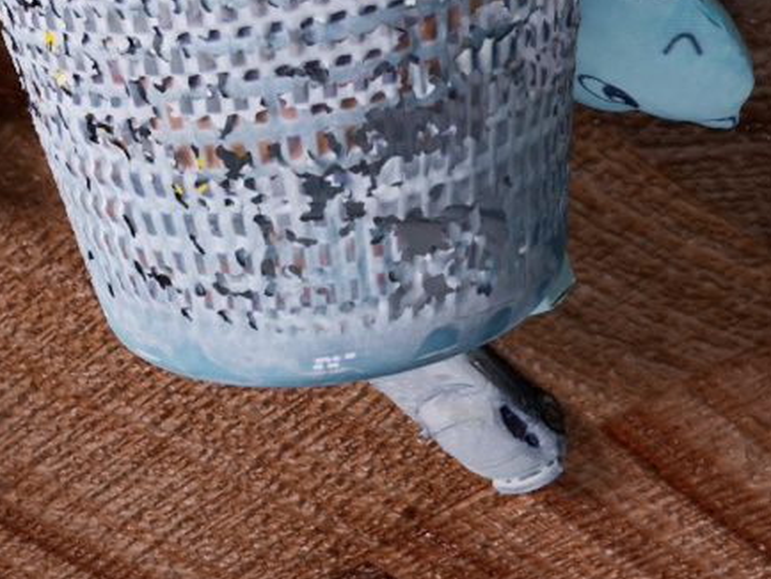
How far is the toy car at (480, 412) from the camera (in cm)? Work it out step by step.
Opposite edges: (412, 369), (555, 479)
Real span ≈ 8.9 cm
Span in pixels = √((555 − 412)² + (479 − 369)²) = 180 px
Focal length ≈ 1630 px
Depth = focal length × real span / span in pixels = 1630 × 8.9 / 180 = 80.6 cm
